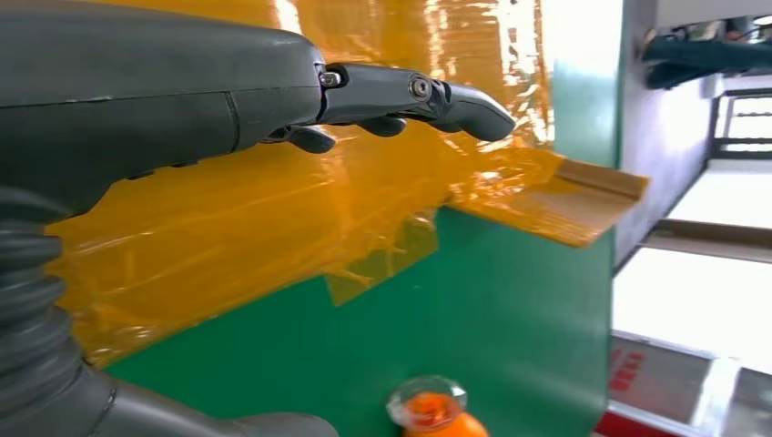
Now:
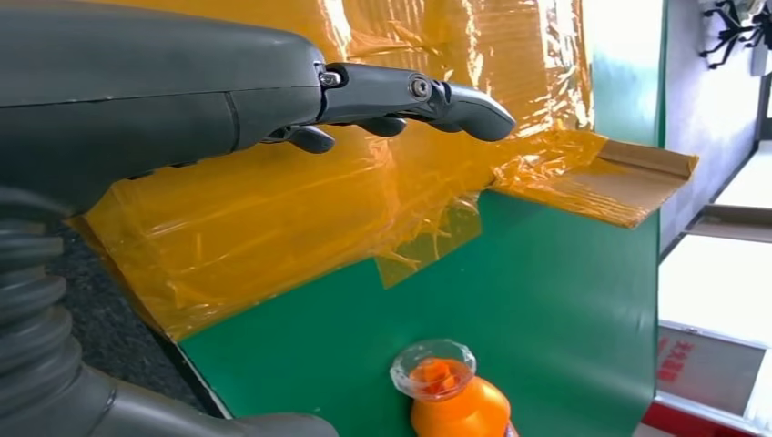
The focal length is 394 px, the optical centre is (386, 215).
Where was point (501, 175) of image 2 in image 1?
[458, 191]
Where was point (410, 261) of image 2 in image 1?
[362, 278]
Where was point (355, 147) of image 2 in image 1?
[307, 163]
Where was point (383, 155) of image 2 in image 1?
[336, 170]
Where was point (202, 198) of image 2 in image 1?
[134, 214]
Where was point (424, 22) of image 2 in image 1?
[383, 37]
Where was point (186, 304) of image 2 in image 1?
[112, 327]
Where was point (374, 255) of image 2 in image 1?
[324, 272]
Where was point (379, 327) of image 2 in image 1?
[329, 346]
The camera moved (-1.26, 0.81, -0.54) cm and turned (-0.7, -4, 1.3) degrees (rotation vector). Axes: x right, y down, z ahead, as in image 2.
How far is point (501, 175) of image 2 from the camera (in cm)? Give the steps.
Same point in image 1: (458, 191)
Lens distortion: small
Without the rotation = (458, 191) rotated by (0.7, 4, -1.3) degrees = (486, 184)
Disparity in x = 486 - 501 = -15 px
Pixels from centre = 486 - 386 = 100 px
Depth = (focal length * move right - pixels from centre * move ahead) / disparity = (394 * (-1.26) - 100 * (-0.54)) / (-15) = (-496.44 - (-54)) / (-15) = -442.44 / (-15) = 29.5 cm
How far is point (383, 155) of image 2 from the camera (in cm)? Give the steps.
Same point in image 1: (336, 170)
Lens distortion: small
Without the rotation = (336, 170) rotated by (0.7, 4, -1.3) degrees = (363, 166)
Disparity in x = 363 - 383 = -20 px
Pixels from centre = 363 - 386 = -23 px
Depth = (focal length * move right - pixels from centre * move ahead) / disparity = (394 * (-1.26) - (-23) * (-0.54)) / (-20) = (-496.44 - 12.42) / (-20) = -508.86 / (-20) = 25.4 cm
